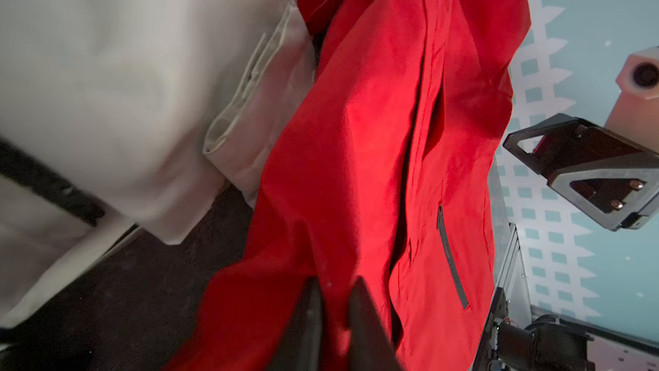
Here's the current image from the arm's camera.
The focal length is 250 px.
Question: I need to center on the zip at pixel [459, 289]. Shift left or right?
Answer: Right

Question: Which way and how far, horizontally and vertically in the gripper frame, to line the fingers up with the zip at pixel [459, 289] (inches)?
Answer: 7.1in to the right; 9.3in down

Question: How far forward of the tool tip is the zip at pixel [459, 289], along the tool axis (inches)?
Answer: About 6.7in

